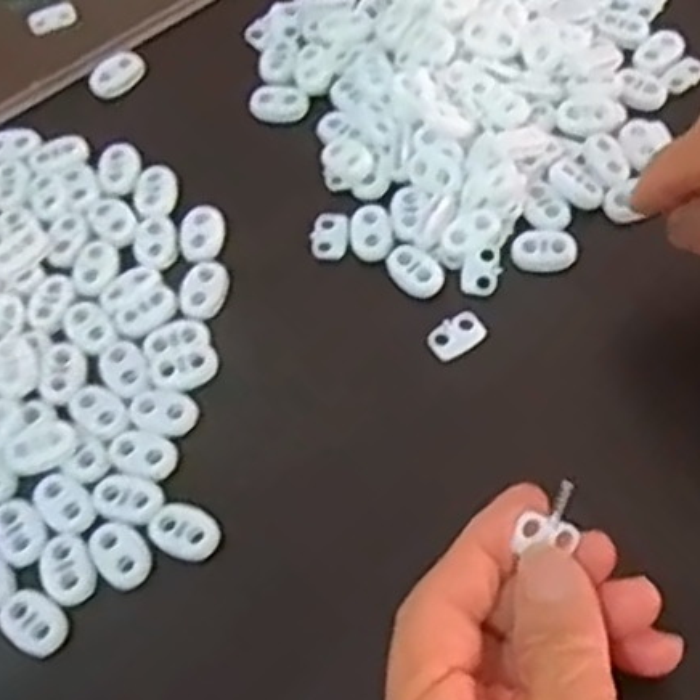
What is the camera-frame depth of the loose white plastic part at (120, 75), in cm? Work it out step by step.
Edge pixels: (92, 93), (141, 56)
Physical size across the line of sight ≈ 2.4 cm
Size in pixels = √((141 − 92)² + (93 − 56)²) = 61 px
Focal length ≈ 1030 px
Depth = focal length × physical size / size in pixels = 1030 × 2.4 / 61 = 40.5 cm
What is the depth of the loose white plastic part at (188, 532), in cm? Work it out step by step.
Edge pixels: (147, 532), (222, 532)
Physical size across the line of sight ≈ 2.3 cm
Size in pixels = 222 − 147 = 75 px
Depth = focal length × physical size / size in pixels = 1030 × 2.3 / 75 = 31.6 cm
